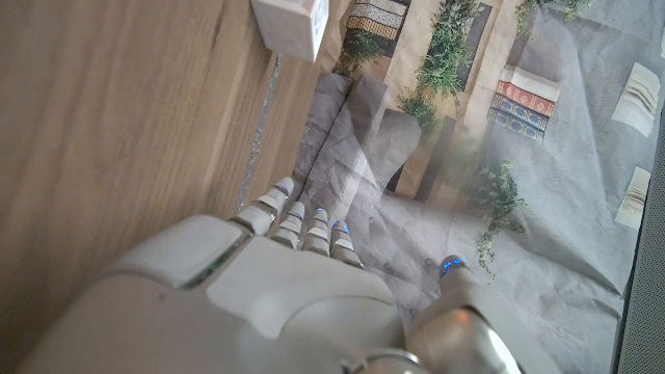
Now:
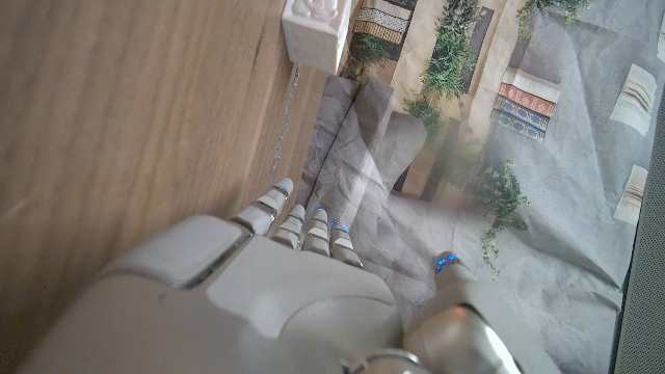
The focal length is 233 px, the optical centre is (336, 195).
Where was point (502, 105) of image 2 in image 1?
[500, 103]
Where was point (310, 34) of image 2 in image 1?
[282, 16]
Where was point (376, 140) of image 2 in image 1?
[369, 138]
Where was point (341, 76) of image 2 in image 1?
[333, 72]
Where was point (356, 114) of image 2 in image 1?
[349, 112]
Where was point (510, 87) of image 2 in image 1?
[508, 85]
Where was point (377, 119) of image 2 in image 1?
[370, 117]
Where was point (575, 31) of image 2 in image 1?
[575, 28]
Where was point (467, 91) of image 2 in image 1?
[463, 89]
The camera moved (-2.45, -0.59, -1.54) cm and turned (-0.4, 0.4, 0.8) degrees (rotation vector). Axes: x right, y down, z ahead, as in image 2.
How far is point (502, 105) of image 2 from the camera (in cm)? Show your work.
In image 1: (500, 103)
Lens distortion: small, but non-square pixels can throw off triangulation
Depth: about 55.5 cm
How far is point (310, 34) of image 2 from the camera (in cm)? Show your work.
In image 1: (282, 16)
Lens distortion: small, but non-square pixels can throw off triangulation
Depth: about 20.6 cm
